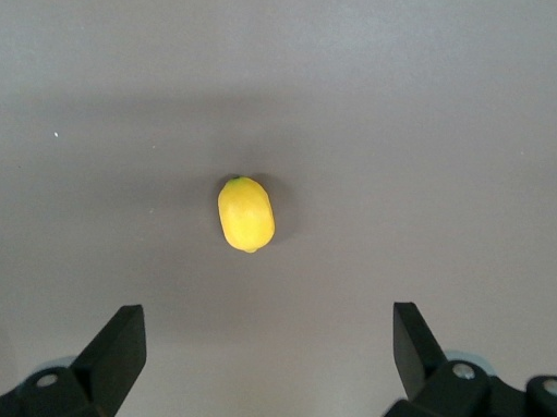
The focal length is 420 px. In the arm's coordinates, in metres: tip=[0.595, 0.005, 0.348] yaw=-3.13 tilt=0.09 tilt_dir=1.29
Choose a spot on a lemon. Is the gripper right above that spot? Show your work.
Lemon: at (246, 218)
Where the gripper would land: (292, 147)
Gap right in the picture ≈ -0.050 m
Gap up in the picture ≈ -0.069 m
Picture right, in the arm's axes = (cos(yaw), sin(yaw)) = (cos(-3.13), sin(-3.13)) = (-1.000, -0.012)
Picture up, in the arm's axes = (-sin(yaw), cos(yaw)) = (0.012, -1.000)
Move = gap right · picture right + gap up · picture up = -0.050 · (-1.000, -0.012) + (-0.069) · (0.012, -1.000) = (0.049, 0.070) m
New position = tip + move = (0.595, 0.005) + (0.049, 0.070) = (0.644, 0.075) m
Length of the move = √(0.049² + 0.070²) = 0.085 m
Lined up (within 0.02 m)? 0.085 ≥ 0.02, so no
